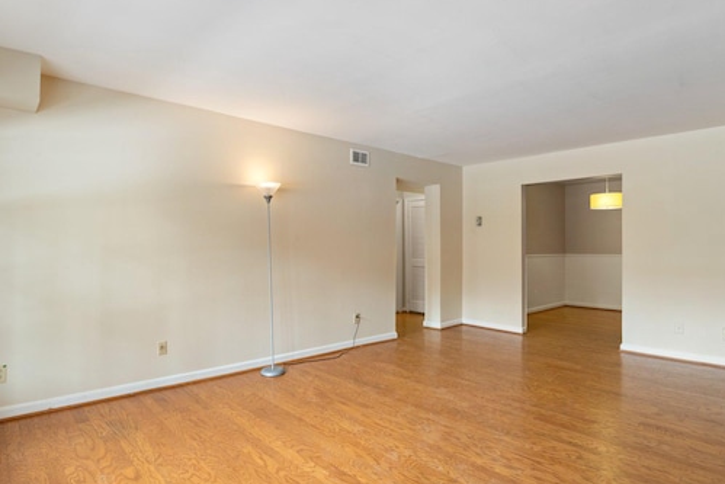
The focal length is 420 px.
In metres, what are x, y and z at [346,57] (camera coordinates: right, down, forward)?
(-0.11, -1.22, 2.75)

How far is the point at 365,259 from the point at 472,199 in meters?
2.29

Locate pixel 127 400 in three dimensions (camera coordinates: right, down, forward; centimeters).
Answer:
(-187, 126, 319)

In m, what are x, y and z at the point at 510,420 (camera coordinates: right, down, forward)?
(1.03, 1.26, 3.00)

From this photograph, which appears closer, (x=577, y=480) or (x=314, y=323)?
(x=577, y=480)

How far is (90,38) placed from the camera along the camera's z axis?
2.43 meters

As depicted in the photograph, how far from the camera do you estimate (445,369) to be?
13.8ft

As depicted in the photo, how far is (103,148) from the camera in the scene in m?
3.16

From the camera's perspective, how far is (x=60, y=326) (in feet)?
9.72

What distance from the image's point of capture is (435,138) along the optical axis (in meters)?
4.85

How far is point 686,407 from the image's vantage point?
3334 millimetres

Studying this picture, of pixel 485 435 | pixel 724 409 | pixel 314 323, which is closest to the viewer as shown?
pixel 485 435

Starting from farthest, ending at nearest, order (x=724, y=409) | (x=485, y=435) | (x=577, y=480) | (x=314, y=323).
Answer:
(x=314, y=323)
(x=724, y=409)
(x=485, y=435)
(x=577, y=480)

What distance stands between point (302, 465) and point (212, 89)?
110 inches

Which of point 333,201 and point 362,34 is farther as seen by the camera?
point 333,201

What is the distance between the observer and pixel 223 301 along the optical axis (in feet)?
12.6

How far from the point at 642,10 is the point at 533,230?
5951 mm

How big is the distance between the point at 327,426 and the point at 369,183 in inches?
122

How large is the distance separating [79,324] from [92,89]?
1828 mm

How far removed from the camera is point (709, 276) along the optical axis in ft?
15.0

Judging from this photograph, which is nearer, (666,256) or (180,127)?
(180,127)

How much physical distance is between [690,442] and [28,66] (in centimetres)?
488

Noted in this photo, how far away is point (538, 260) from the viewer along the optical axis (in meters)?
8.04
